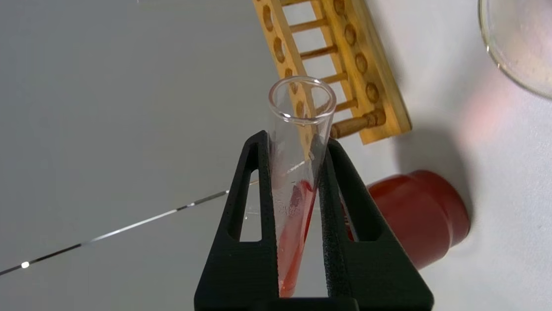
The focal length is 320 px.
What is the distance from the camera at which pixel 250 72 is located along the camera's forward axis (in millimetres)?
485

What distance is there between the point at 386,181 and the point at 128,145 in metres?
0.341

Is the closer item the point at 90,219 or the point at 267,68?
the point at 90,219

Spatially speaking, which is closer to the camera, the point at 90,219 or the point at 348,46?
the point at 348,46

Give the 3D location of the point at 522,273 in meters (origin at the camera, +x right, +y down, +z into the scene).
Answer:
(0.174, 0.083, 0.228)

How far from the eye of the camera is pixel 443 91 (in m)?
0.240

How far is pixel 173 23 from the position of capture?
18.15 inches

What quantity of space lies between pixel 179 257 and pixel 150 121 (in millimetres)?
195

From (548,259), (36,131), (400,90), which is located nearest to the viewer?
(548,259)

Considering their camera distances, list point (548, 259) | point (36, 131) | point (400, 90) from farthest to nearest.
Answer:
1. point (36, 131)
2. point (400, 90)
3. point (548, 259)

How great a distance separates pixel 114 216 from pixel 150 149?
0.103 metres

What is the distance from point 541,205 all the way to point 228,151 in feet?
1.161

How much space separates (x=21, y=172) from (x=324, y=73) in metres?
0.409

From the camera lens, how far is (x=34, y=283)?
0.395 metres

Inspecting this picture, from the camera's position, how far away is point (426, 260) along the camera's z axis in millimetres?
248

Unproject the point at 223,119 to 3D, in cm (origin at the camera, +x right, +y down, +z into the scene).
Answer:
(-7.7, -5.3, 46.7)

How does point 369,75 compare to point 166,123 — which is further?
point 166,123

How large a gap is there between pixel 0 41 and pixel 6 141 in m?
0.133

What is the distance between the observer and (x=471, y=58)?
0.691 feet

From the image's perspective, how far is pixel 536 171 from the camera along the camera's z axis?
19.6cm

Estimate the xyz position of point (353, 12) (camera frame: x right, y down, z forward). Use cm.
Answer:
(6.9, -12.7, 28.4)

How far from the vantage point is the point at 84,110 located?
0.422m

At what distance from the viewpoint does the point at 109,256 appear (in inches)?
16.47
